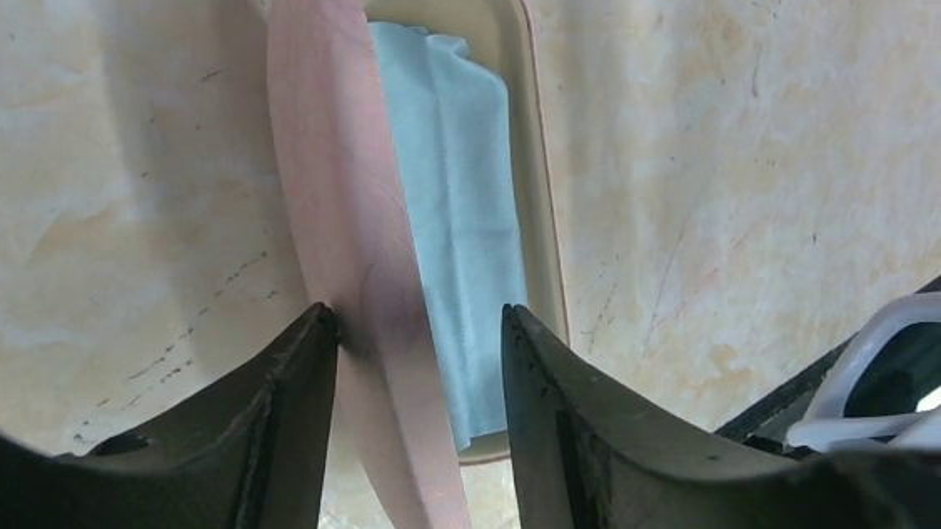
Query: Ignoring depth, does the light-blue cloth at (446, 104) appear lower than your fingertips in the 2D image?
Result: no
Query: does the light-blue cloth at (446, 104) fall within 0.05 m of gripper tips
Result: no
